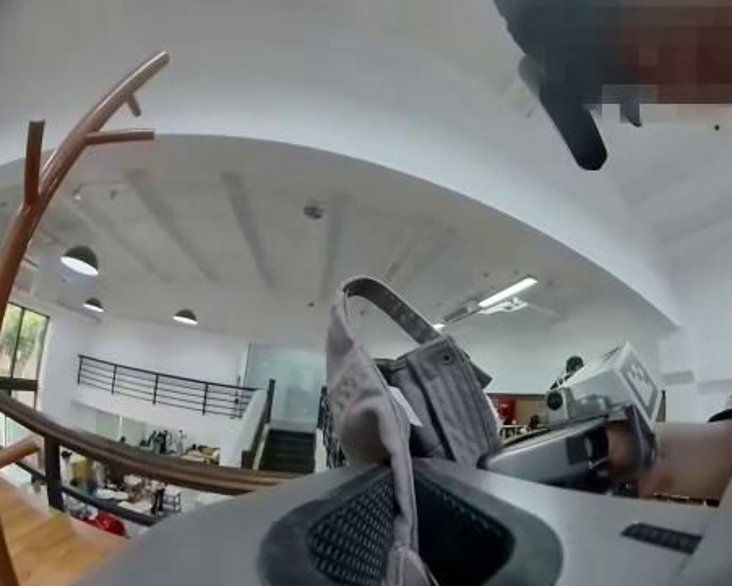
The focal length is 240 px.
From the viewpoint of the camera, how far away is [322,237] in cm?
383.1

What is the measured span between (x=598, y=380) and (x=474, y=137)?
4.977ft

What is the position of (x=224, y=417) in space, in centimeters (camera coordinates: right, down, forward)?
(-354.4, 286.4, 518.2)

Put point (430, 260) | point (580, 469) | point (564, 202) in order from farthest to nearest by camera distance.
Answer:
point (430, 260) → point (564, 202) → point (580, 469)

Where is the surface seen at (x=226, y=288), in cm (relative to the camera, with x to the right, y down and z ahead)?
(-329.5, -19.6, 561.7)

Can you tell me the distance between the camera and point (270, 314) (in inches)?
225.42

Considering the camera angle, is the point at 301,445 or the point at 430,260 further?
the point at 301,445

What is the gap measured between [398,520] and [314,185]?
1252mm

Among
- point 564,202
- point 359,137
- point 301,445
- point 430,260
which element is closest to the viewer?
point 359,137

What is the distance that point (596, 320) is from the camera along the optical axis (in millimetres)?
2832

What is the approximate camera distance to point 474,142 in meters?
1.23

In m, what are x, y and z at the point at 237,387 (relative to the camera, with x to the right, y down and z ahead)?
(-3.154, 2.140, 5.410)

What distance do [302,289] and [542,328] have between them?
16.663 ft

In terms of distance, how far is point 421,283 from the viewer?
4.48 metres

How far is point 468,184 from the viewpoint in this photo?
1.07 meters

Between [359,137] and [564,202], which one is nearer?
[359,137]

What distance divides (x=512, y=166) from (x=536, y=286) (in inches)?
98.06

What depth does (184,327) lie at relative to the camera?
214.02 inches

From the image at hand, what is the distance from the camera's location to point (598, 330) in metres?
2.77

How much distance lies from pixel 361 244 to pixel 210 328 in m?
4.07

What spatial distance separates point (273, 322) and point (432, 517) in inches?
239.22

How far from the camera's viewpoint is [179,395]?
200.38 inches

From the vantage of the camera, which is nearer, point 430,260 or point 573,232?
point 573,232
